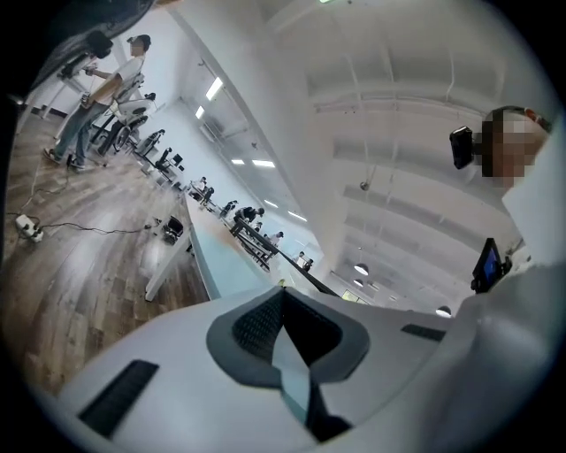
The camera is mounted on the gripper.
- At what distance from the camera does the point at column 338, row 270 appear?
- 18.4ft.
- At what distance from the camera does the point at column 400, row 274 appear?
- 12.7ft.
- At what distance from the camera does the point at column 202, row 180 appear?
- 14.9ft.
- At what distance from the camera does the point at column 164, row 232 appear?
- 5.3ft.
